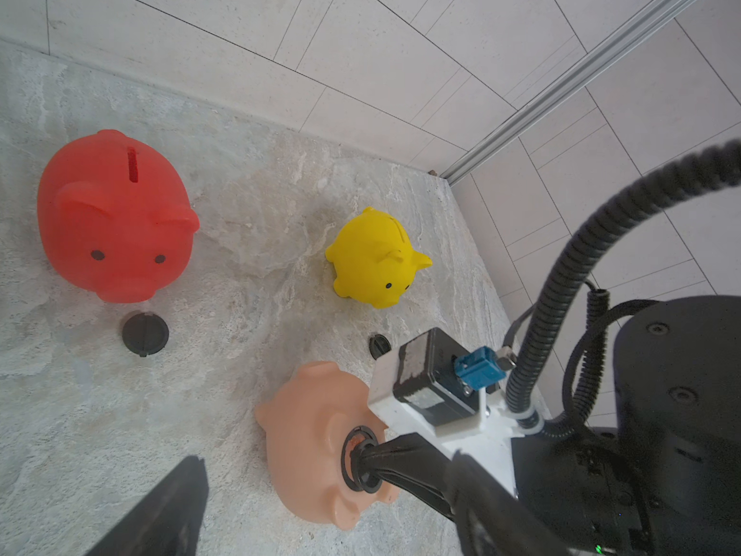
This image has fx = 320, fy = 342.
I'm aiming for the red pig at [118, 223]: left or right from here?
left
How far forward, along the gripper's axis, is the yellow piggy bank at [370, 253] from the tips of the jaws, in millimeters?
around 292 millimeters
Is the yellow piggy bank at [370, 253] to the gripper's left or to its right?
right
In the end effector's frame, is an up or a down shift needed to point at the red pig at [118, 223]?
up
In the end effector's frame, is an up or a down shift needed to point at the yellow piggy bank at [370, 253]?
down
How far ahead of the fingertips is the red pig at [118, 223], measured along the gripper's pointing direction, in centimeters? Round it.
around 14 centimeters
